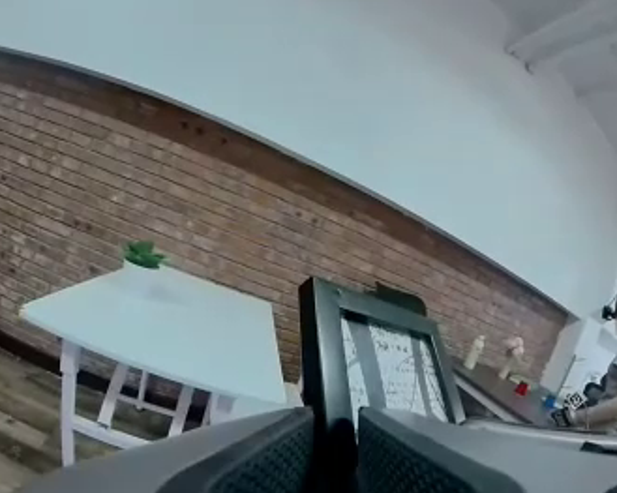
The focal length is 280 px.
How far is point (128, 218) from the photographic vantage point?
1.192 metres

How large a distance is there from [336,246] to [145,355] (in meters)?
1.040

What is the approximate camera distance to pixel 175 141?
1.215 meters

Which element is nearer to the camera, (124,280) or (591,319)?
(124,280)

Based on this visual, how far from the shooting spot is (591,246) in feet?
5.766

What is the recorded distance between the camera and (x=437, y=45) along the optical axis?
1.303 m

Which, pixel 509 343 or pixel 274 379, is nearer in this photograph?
pixel 274 379

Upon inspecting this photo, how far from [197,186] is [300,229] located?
518mm

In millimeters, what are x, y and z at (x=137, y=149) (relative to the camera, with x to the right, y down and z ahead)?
(-776, -449, 1179)

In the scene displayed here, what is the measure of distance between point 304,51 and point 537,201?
66.07 inches

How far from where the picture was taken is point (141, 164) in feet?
3.901

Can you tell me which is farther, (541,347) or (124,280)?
(541,347)

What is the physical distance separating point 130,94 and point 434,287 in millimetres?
1885

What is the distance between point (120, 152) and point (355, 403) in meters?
1.458

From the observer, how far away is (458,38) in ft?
4.351

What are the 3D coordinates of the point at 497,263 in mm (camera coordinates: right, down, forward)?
(1154, 89, 1520)

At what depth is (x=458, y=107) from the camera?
1359 millimetres

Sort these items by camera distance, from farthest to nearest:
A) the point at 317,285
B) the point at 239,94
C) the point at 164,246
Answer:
1. the point at 164,246
2. the point at 239,94
3. the point at 317,285

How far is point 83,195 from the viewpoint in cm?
113.6

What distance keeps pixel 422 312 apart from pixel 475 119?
1.127 m

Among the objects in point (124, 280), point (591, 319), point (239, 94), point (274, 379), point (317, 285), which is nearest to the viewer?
point (317, 285)

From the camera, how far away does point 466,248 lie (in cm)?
160.0

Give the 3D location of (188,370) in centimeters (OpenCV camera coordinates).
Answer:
(-25.1, 25.1, 53.4)
